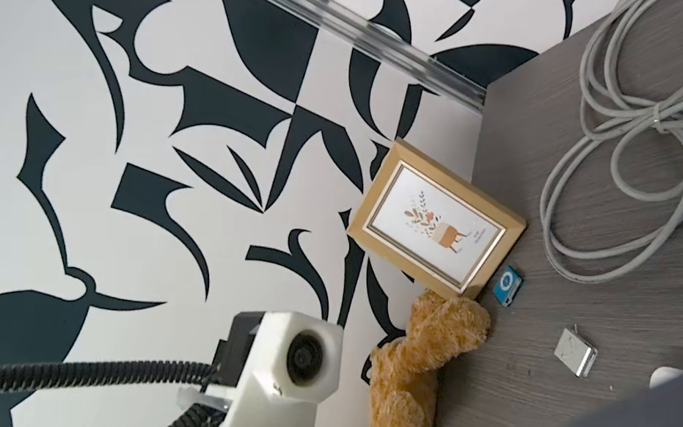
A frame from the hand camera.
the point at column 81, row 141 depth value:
25 in
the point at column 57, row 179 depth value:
25 in
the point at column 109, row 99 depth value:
26 in
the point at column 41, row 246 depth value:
24 in
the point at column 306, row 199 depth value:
29 in
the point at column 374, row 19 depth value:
30 in
